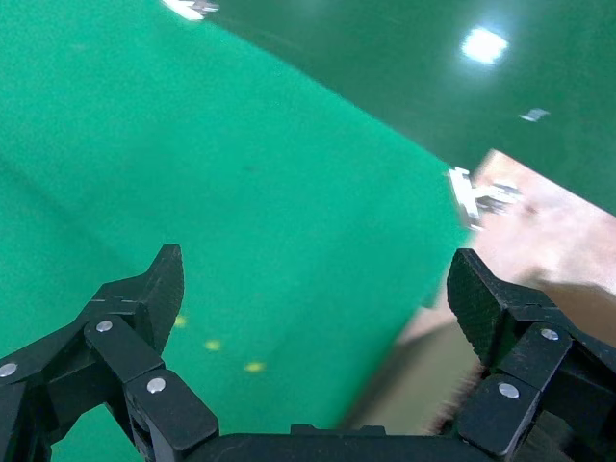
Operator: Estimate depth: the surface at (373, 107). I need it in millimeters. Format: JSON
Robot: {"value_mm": 536}
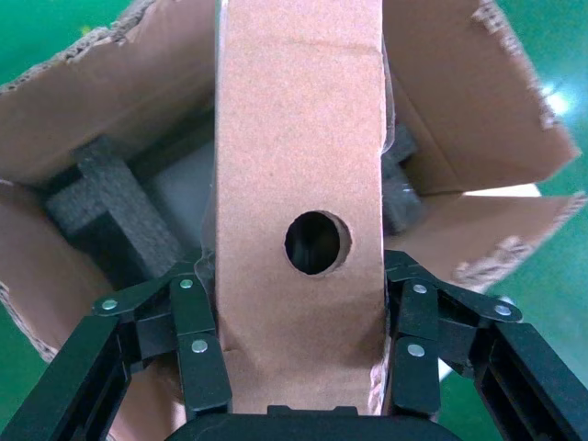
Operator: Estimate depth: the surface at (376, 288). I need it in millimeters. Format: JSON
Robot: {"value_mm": 126}
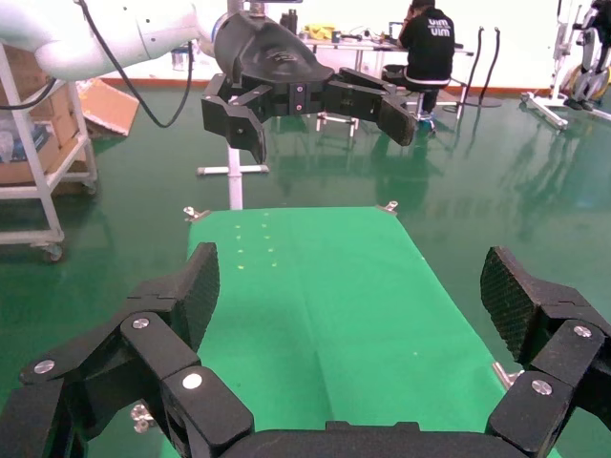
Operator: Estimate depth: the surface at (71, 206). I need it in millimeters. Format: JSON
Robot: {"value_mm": 2971}
